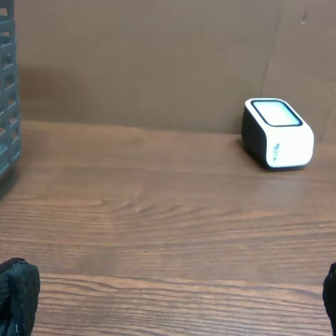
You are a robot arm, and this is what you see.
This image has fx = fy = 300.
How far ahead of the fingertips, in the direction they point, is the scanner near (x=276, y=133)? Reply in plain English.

About 385 millimetres.

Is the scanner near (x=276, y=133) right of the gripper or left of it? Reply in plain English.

My answer: right.

